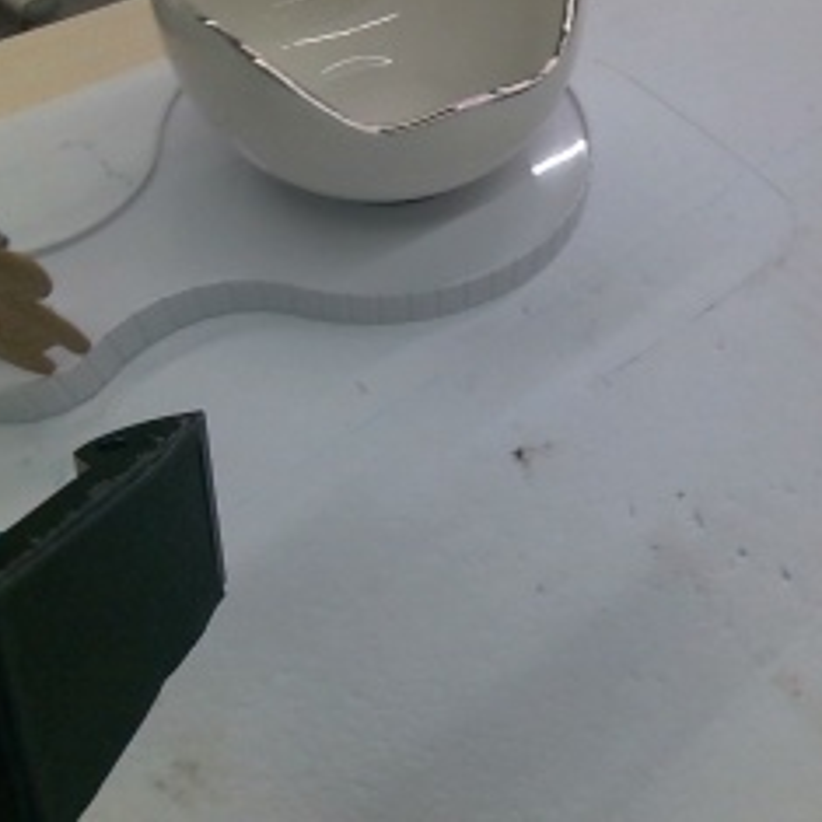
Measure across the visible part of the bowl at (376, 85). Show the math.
True size ≈ 11.6 cm
Edge pixels: (187, 92), (561, 92)
Size in pixels = 561 − 187 = 374 px
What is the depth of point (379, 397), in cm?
25.2
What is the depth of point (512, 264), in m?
0.272
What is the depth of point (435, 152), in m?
0.230
